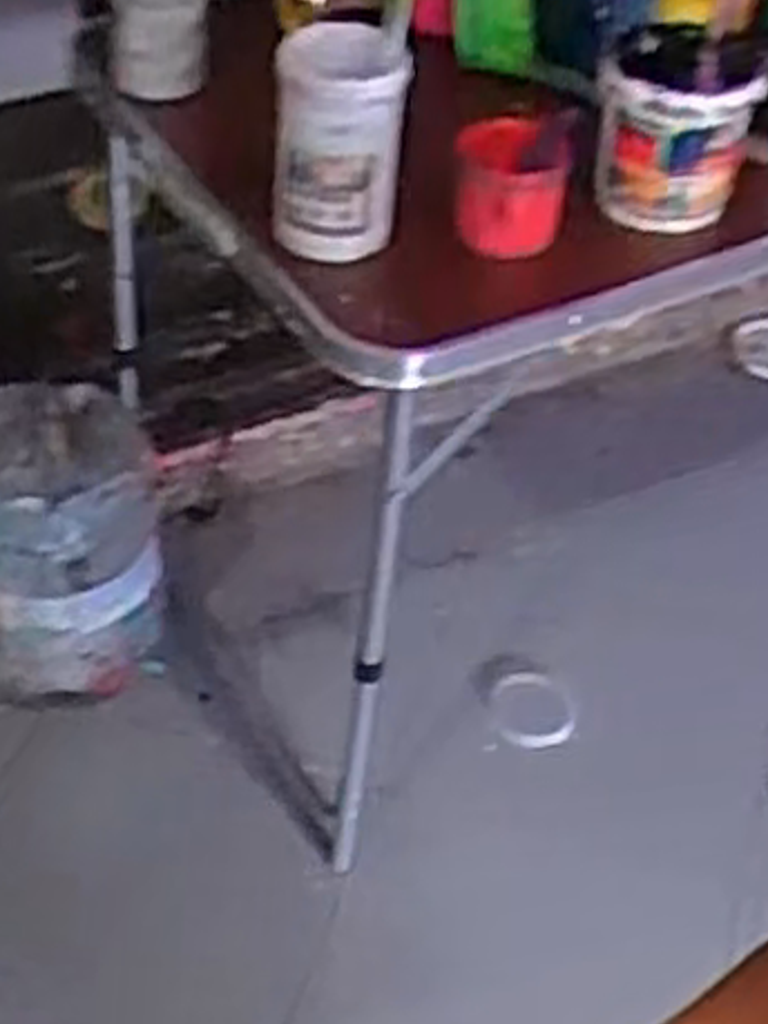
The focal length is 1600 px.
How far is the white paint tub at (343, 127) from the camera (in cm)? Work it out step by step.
Endpoints: (343, 20), (340, 265)
Physical size ≈ 19.0 cm
Apparent size = √((343 − 340)² + (265 − 20)²) = 245 px
Depth = focal length × physical size ÷ apparent size = 1600 × 19.0 ÷ 245 = 124.1 cm
